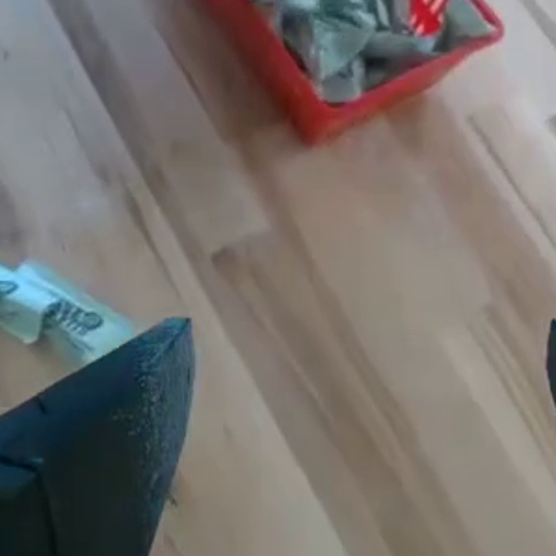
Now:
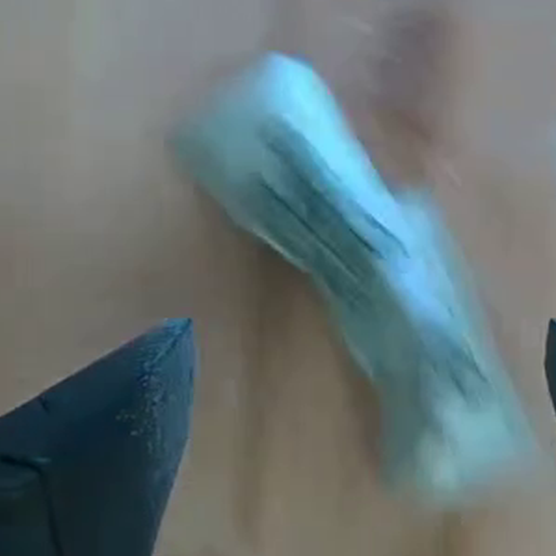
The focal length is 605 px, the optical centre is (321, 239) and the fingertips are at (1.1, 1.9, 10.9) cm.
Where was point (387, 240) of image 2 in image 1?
[9, 286]
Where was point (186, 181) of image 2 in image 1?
out of view
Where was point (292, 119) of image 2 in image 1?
out of view
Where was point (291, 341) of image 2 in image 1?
out of view
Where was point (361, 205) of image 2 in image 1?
out of view
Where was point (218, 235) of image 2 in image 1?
out of view
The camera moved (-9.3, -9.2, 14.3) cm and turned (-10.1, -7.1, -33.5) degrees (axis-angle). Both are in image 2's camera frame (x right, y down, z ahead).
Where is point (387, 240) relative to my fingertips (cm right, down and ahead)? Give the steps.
Match in image 1: (9, 286)
Lens distortion: small
Without the rotation = (9, 286) rotated by (10.1, 7.1, 33.5) degrees = (143, 30)
Parallax in x = 143 - 387 = -244 px
Pixels from centre = 143 - 321 = -178 px
Depth = (focal length * move right - pixels from centre * move ahead) / parallax = (605 * (-9.3) - (-178) * 14.3) / (-244) = (-5626.5 - (-2545.4)) / (-244) = -3081.1 / (-244) = 12.6 cm
Right of the camera = (x - centre x) * depth / focal length = (387 - 321) * 12.6 / 605 = 1.4 cm
Down from the camera = (y - centre y) * depth / focal length = (240 - 239) * 12.6 / 605 = 0.0 cm
Offset = (right, down, depth) - fingertips = (1.4, 0.0, 12.6) - (1.1, 1.9, 10.9) = (0.3, -1.9, 1.7) cm
Is that point where the fingertips would close? no
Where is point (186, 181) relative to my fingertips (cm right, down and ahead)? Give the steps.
Match in image 1: out of view, so can't triangulate
Estimated depth: about 12.4 cm
Right of the camera = (x - centre x) * depth / focal length = (186 - 321) * 12.4 / 605 = -2.8 cm
Down from the camera = (y - centre y) * depth / focal length = (181 - 239) * 12.4 / 605 = -1.2 cm
Offset = (right, down, depth) - fingertips = (-2.8, -1.2, 12.4) - (1.1, 1.9, 10.9) = (-3.9, -3.1, 1.5) cm
Is that point where the fingertips would close? no
